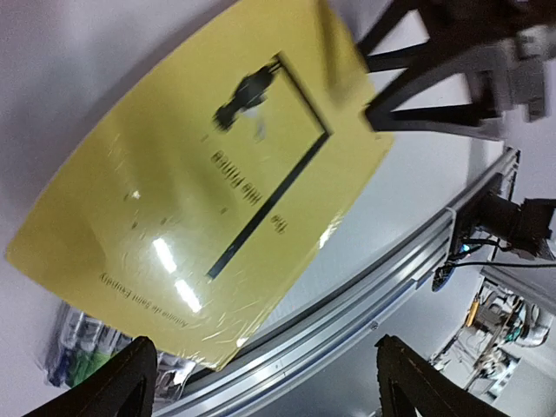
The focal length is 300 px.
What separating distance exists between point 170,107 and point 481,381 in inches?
113.92

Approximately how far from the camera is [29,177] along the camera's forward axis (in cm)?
11.0

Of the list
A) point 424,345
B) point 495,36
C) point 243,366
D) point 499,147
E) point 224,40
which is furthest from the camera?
point 424,345

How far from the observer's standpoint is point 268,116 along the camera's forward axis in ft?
0.48

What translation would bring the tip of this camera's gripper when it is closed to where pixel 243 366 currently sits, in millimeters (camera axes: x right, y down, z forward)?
(-23, 87, 132)

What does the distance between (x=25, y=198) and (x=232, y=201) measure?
0.11m

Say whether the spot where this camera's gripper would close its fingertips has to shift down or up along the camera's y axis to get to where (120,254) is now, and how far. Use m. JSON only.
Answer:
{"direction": "up", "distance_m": 0.029}

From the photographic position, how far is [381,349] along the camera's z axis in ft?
0.30

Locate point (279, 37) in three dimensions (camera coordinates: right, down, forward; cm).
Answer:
(0.5, -8.5, 13.7)

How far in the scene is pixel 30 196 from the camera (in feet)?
0.37

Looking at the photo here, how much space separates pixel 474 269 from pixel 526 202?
0.28 m

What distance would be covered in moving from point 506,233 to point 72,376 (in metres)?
0.53

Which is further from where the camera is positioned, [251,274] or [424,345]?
[424,345]

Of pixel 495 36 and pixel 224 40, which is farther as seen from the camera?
pixel 224 40

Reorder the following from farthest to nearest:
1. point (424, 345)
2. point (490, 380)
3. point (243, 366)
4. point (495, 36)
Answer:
point (490, 380) > point (424, 345) > point (243, 366) > point (495, 36)

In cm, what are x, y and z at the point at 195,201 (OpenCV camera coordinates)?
(-3.5, -0.1, 13.5)

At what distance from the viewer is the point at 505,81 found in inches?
3.81

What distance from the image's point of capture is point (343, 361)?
1.051 feet

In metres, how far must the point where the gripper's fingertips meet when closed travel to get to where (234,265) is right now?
0.07

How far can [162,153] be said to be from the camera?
0.396 feet

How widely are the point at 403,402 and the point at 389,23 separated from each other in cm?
20.4

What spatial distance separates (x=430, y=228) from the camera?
333 mm

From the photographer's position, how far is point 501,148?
445mm

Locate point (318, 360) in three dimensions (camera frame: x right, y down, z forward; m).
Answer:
(0.050, 0.165, 0.279)

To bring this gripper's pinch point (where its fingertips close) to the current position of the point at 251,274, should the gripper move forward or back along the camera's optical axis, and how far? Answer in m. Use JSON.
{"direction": "forward", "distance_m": 0.072}

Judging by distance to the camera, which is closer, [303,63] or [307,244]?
[303,63]

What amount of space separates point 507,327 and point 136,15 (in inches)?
130.49
